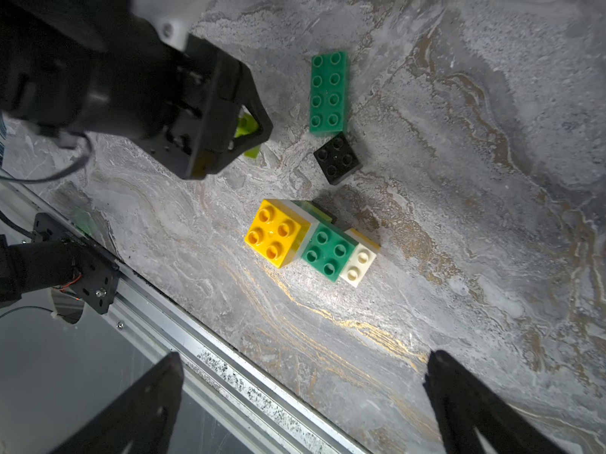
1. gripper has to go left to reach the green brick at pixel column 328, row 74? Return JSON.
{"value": false}
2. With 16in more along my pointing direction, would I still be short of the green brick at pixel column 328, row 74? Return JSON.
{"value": false}
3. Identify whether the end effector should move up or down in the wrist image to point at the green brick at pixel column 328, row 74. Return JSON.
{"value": "up"}
